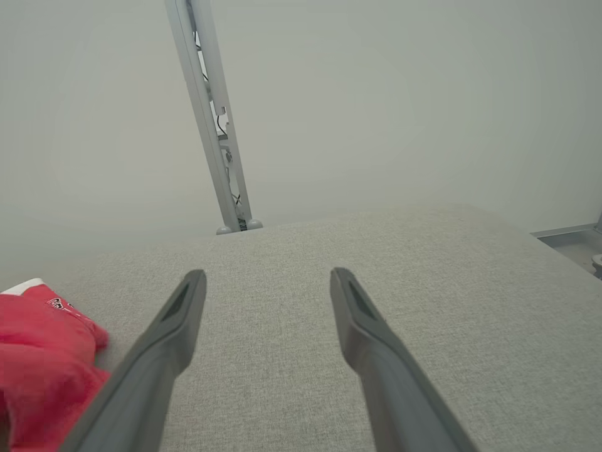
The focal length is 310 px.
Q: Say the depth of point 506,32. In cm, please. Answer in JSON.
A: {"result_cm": 66.7}
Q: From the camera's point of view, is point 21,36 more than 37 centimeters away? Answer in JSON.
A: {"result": true}
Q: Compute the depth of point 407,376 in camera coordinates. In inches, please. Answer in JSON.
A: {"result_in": 2.7}
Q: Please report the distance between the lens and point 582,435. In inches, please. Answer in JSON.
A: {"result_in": 7.0}
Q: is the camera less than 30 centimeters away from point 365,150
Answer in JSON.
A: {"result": false}
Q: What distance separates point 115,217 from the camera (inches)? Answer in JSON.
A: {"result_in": 27.1}
